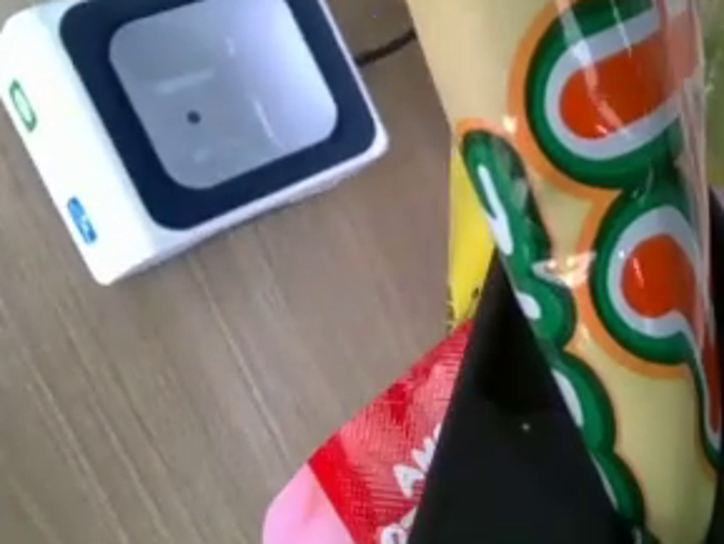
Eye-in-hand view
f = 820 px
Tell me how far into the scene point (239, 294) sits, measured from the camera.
14.4 inches
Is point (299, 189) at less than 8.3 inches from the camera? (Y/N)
N
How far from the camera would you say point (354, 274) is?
15.1 inches
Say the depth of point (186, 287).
14.1 inches
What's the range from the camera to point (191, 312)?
14.1 inches
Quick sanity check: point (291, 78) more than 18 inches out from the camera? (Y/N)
N
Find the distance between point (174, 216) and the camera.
13.0 inches
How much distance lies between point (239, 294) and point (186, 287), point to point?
0.8 inches
